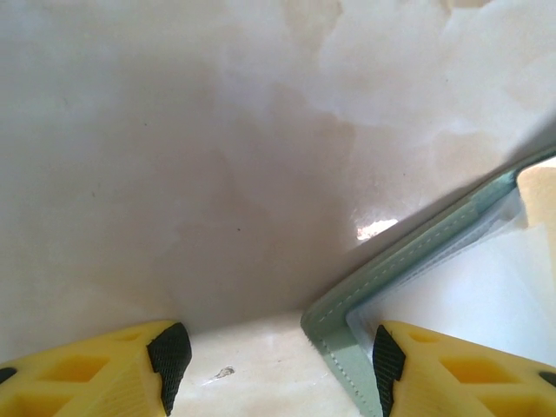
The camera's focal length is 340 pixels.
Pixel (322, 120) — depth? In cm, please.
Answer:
Approximately 7.9 cm.
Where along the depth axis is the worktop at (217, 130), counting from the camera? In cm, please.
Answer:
Its depth is about 7.4 cm.
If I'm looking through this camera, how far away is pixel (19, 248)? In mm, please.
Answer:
The depth is 73 mm.
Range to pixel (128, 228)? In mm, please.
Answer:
The camera is 77 mm from pixel (128, 228).
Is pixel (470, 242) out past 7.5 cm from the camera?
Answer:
Yes.
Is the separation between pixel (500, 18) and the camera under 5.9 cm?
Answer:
No.
